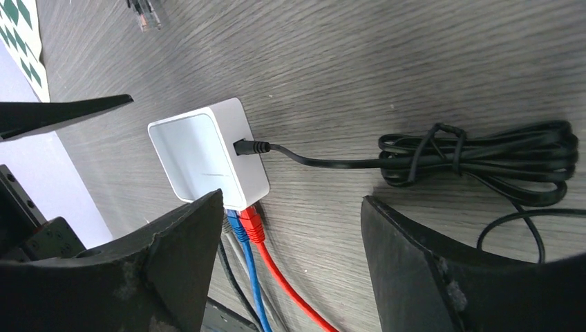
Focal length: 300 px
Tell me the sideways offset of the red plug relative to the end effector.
2.7 cm left
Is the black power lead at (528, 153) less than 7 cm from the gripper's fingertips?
nope
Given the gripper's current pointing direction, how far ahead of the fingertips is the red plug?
2.1 cm
